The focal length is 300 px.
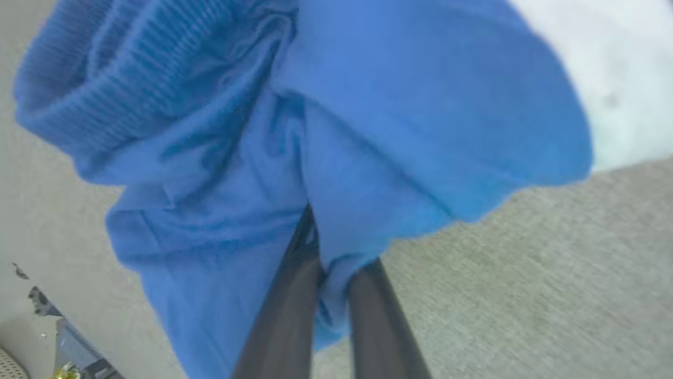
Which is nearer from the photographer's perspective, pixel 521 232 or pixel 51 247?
pixel 521 232

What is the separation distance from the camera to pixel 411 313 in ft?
0.42

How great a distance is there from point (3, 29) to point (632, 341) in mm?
345

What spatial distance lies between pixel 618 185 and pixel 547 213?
0.082 ft

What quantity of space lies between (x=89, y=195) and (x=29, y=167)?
2.09 inches

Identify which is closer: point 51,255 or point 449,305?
point 449,305

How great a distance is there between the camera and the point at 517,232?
0.378ft

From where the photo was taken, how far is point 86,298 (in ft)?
0.57

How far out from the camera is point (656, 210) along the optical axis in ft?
0.35

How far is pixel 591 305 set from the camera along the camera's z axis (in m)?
0.11

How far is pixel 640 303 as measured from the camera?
0.11 metres

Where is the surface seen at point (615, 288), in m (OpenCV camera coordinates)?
(0.099, 0.035, 0.111)

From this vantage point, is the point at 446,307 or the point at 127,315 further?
the point at 127,315

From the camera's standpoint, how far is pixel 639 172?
0.349ft

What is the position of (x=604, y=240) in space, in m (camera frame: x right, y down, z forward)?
(0.094, 0.018, 0.110)

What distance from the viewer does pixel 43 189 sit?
0.17 metres

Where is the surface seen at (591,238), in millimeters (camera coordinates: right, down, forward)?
(90, 17, 111)

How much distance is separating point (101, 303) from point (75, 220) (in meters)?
0.05

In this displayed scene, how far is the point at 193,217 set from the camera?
0.375 ft

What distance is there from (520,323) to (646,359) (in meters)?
0.04

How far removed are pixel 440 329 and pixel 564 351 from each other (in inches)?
1.73
